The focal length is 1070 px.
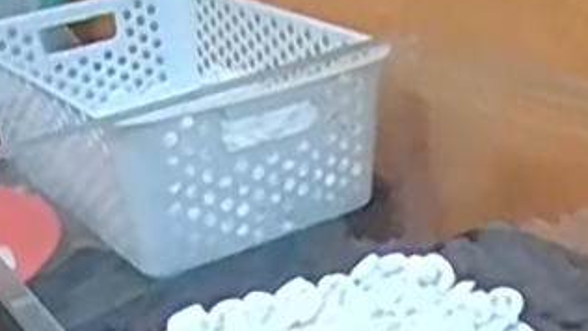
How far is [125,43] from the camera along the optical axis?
0.91 metres

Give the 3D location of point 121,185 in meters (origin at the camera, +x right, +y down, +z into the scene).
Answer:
(-0.106, 0.012, 0.652)

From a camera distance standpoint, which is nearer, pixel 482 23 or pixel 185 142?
pixel 185 142

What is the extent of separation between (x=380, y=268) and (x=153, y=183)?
0.14 m

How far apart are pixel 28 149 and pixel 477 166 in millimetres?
330

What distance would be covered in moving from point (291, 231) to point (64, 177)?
0.16 meters

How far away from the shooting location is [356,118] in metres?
0.70

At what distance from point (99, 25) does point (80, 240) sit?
25.8cm

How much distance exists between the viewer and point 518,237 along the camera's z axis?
0.65 meters

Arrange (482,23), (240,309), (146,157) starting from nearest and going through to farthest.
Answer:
(240,309)
(146,157)
(482,23)

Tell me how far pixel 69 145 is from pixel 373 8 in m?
0.24

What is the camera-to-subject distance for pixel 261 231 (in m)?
0.68

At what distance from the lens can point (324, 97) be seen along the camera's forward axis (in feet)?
2.21

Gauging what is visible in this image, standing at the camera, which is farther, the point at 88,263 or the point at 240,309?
the point at 88,263

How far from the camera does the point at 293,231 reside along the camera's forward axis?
0.70 meters

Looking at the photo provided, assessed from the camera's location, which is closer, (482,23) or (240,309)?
(240,309)

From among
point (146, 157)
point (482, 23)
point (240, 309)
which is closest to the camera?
point (240, 309)

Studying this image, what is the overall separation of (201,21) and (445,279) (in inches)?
15.84

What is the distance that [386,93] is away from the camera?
2.231 ft

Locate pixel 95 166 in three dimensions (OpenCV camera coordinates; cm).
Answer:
(-12.6, 0.1, 67.2)

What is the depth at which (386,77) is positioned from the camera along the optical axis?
67.5cm

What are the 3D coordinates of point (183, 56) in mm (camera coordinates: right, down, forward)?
(-97, -95, 931)

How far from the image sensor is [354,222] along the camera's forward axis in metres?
0.72
